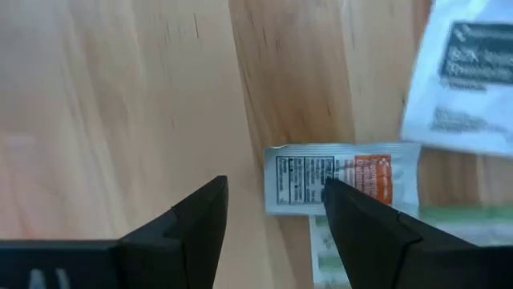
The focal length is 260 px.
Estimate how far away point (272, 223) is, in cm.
11.5
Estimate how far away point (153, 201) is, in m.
0.123
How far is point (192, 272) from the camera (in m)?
0.061
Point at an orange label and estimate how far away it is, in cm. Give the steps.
Position in the image: (373, 165)
Edge pixels: (354, 179), (391, 179)
Span in pixels = 391 - 354 = 37 px
Physical span ≈ 1.4 cm
Depth = focal length * physical span / span in pixels = 260 * 1.4 / 37 = 9.8 cm
